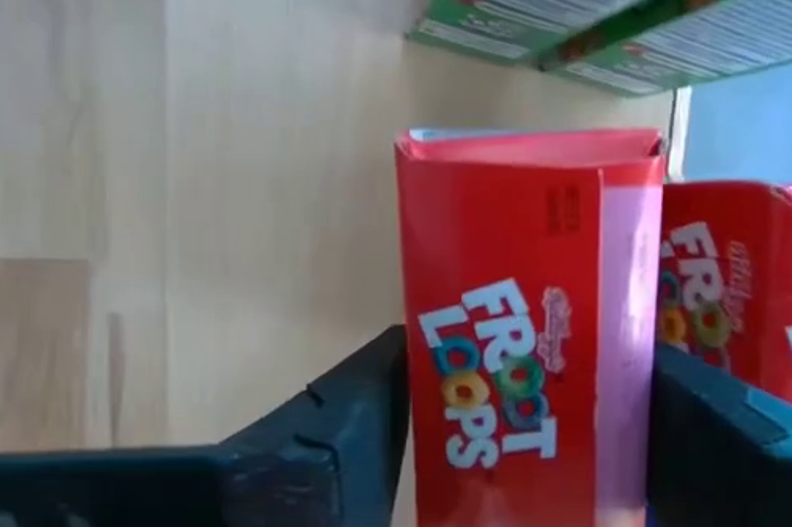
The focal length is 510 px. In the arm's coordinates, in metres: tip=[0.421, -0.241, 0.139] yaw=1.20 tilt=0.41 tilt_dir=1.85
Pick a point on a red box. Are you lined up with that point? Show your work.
Red box: pixel (507, 321)
Spot straight below the gripper: (518, 345)
Offset right in the image ≈ -0.016 m
Offset up in the image ≈ 0.013 m
Image right, in the arm's axes = (cos(yaw), sin(yaw)) = (cos(1.20), sin(1.20)) = (0.362, 0.932)
Image up, in the arm's axes = (-sin(yaw), cos(yaw)) = (-0.932, 0.362)
Move = offset right × image right + offset up × image up = -0.016 × (0.362, 0.932) + 0.013 × (-0.932, 0.362) = (-0.018, -0.010) m
Goal = tip + move = (0.421, -0.241) + (-0.018, -0.010) = (0.403, -0.251) m
Length of the move = √((-0.018)² + (-0.010)²) = 0.021 m
Lined up (within 0.02 m)? 0.021 ≥ 0.02, so no
